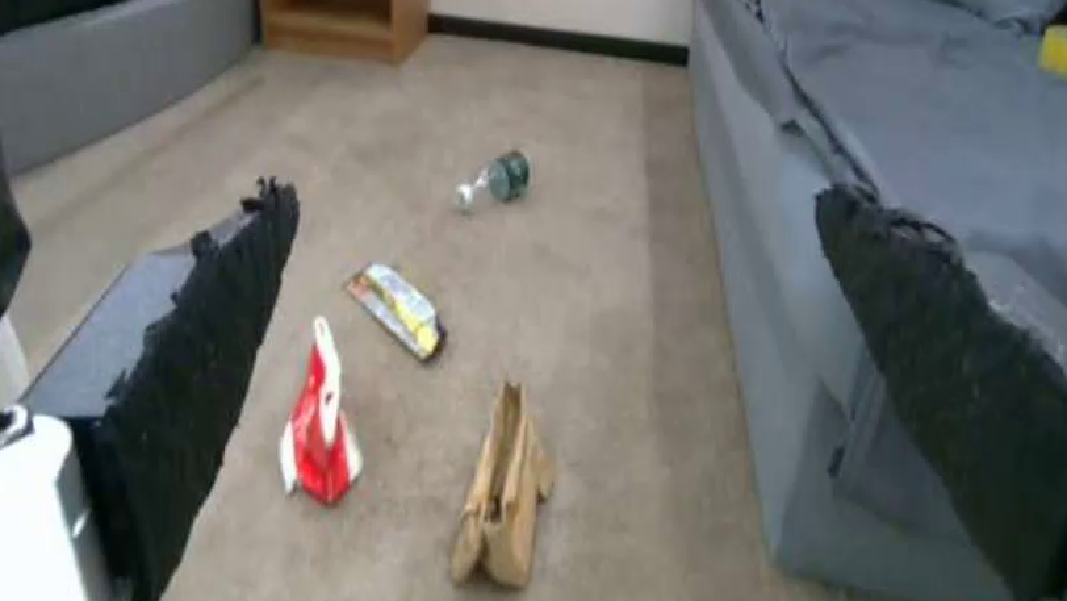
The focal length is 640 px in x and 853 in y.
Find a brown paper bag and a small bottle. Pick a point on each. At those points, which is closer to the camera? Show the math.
Brown paper bag: at (515, 475), depth ≈ 64.9 cm
Small bottle: at (506, 176), depth ≈ 119.0 cm
Depths: 64.9 < 119.0
Closer to the camera: brown paper bag
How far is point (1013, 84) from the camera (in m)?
0.778
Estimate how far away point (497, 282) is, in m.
1.002
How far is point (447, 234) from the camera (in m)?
1.104
